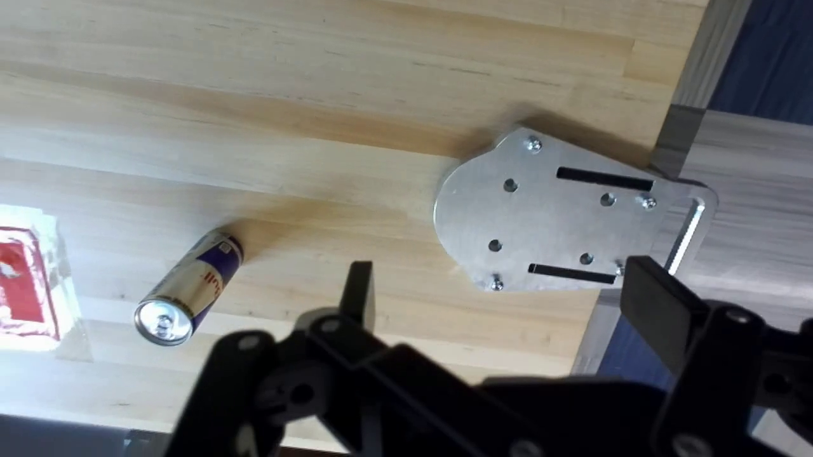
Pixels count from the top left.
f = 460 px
the can at pixel (173, 308) grip opening:
5 cm
sensor-to-can at pixel (173, 308) distance:
40 cm
the can at pixel (173, 308) length:
13 cm
